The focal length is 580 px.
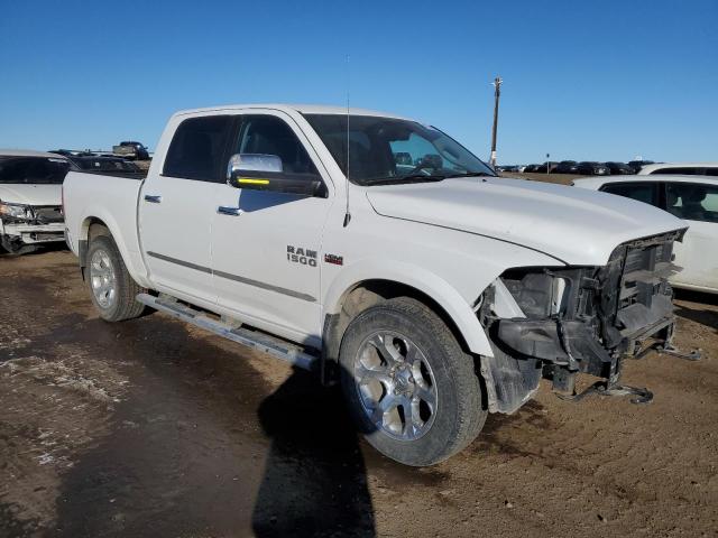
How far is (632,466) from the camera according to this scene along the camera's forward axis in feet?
11.1

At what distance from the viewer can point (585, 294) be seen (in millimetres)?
2898

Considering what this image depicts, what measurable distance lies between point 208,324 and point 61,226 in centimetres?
675

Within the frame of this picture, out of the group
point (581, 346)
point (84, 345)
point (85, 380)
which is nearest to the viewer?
point (581, 346)

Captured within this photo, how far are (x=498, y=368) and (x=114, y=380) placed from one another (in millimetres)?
3087

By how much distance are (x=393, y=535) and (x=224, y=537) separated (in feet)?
2.58

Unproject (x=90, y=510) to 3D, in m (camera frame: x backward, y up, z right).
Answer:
(-2.89, -1.20, -1.34)

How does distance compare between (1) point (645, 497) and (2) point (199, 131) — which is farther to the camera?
(2) point (199, 131)

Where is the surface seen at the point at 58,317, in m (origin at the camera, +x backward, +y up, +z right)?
(-6.33, -0.53, -3.27)

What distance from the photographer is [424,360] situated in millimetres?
3166

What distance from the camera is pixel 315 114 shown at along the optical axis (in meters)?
4.09

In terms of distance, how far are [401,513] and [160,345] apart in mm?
3317

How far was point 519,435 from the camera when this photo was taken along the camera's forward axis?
377cm

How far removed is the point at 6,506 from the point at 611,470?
3.26 metres

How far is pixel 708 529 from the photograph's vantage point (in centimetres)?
282

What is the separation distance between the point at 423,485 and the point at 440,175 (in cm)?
210

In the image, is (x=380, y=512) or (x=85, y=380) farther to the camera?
(x=85, y=380)

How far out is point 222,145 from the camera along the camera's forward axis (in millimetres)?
4488

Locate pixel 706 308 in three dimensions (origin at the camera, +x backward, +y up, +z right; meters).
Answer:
(-6.90, -0.47, 4.12)

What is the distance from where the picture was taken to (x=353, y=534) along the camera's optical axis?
2.75 metres

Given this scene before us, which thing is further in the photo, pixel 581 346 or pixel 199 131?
pixel 199 131

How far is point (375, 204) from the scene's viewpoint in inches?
132

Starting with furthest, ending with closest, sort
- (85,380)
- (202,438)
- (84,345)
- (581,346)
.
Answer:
(84,345) → (85,380) → (202,438) → (581,346)
